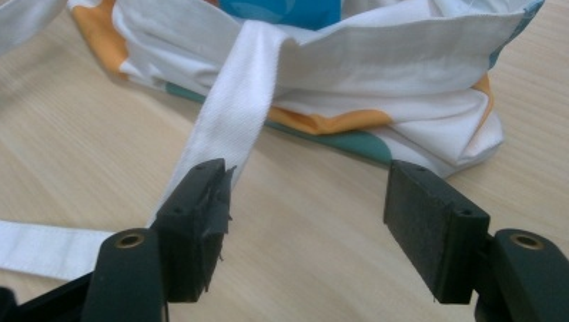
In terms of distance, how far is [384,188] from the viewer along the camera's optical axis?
0.18 m

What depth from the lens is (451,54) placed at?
0.16 m

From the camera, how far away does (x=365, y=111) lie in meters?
0.18

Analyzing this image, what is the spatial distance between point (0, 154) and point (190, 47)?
0.488ft

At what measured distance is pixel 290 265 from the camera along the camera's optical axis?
0.16 metres

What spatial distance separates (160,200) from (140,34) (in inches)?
4.29

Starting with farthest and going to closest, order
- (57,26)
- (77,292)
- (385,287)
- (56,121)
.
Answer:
1. (57,26)
2. (56,121)
3. (385,287)
4. (77,292)

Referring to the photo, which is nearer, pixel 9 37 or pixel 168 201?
pixel 168 201

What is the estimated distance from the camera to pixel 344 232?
16.5 cm

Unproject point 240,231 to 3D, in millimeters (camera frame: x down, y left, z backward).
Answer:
(38, 24, -167)

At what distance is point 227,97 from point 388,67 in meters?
0.09

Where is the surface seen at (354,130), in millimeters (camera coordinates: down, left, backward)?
(-18, -41, -184)

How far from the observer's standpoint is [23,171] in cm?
19.3

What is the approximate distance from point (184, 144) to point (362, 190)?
0.375 feet

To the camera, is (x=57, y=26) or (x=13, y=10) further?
(x=57, y=26)

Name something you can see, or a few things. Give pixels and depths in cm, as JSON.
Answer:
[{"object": "strap", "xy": [226, 117], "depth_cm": 11.6}]

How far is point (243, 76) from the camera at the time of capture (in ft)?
0.44

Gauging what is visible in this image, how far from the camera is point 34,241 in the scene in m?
0.17
